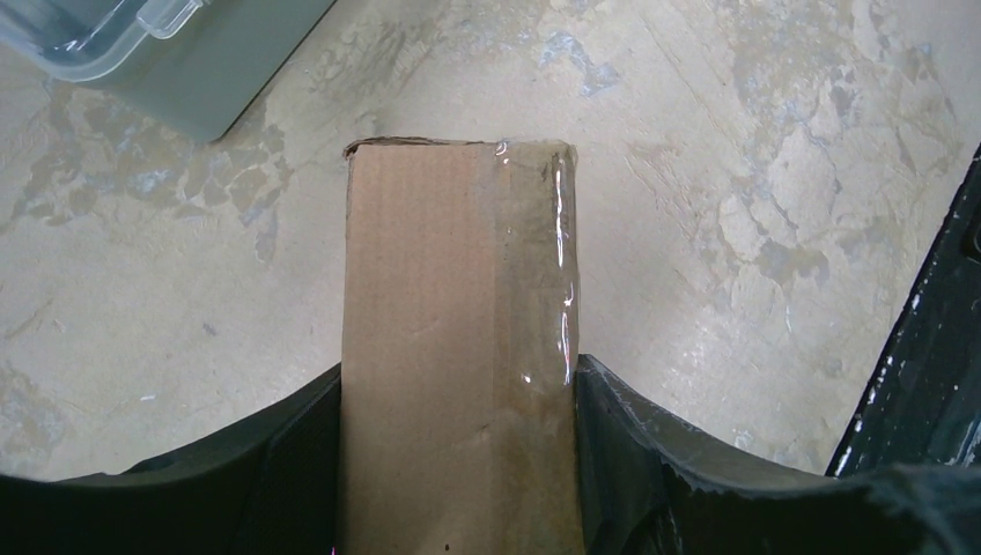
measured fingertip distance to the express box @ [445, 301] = 1.3 inches.
